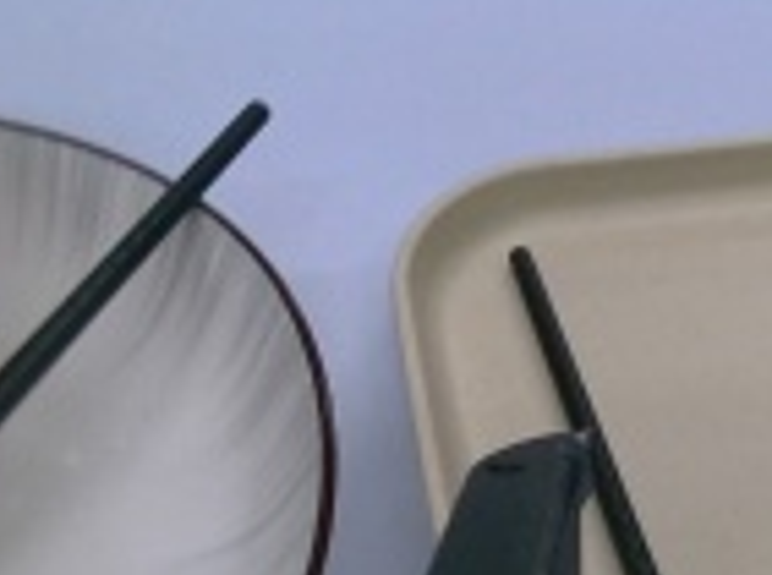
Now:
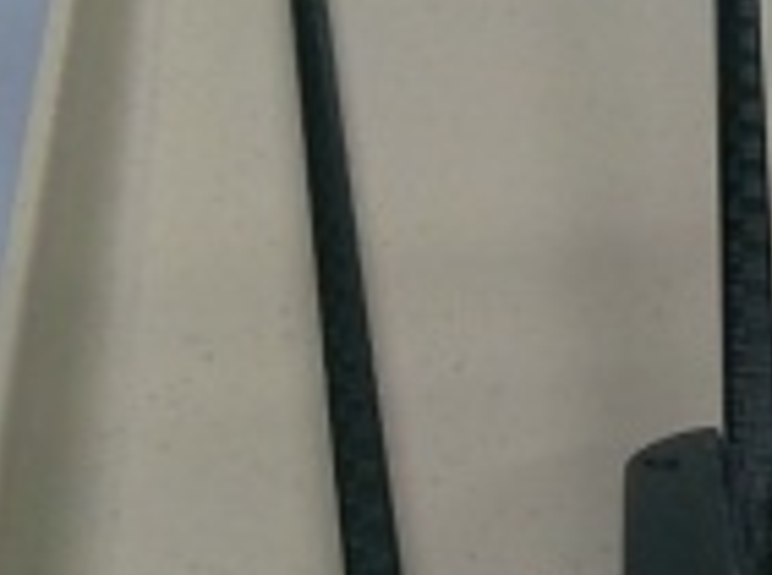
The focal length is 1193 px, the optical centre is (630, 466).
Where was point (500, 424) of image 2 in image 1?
out of view
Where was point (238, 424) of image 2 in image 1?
out of view
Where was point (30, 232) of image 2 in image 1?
out of view
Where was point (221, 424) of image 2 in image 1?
out of view
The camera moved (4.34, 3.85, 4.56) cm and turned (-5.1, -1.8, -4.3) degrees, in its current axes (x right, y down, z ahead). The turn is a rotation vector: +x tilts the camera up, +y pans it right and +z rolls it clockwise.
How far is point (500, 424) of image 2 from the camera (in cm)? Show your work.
Match in image 1: out of view, so can't triangulate
Depth by eye: about 12.6 cm
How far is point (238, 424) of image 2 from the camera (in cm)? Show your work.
Match in image 1: out of view, so can't triangulate
Depth by eye: about 12.3 cm
